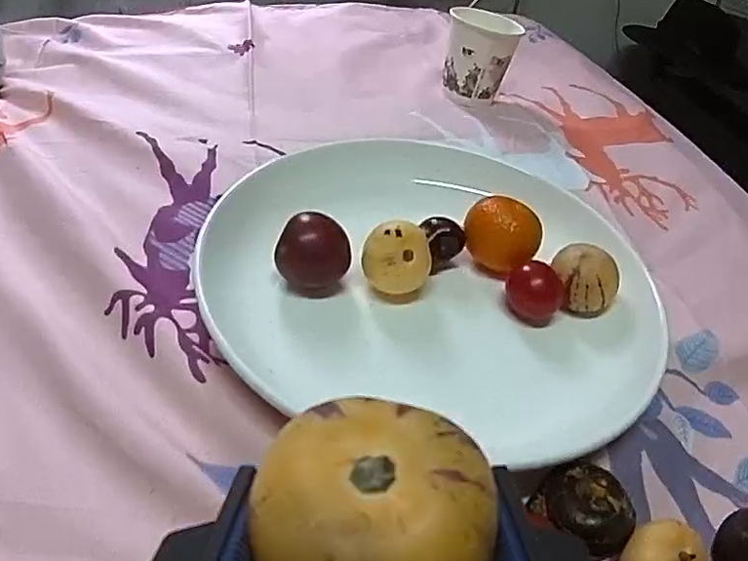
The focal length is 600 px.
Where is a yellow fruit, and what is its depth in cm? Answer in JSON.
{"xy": [373, 501], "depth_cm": 9.5}
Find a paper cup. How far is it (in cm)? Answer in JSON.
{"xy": [481, 39], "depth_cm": 48.5}
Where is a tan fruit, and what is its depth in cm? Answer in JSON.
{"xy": [665, 559], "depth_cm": 20.5}
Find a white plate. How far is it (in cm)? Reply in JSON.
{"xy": [541, 396], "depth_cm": 29.0}
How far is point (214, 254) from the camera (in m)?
0.300
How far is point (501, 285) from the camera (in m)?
0.347
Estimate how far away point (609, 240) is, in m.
0.356
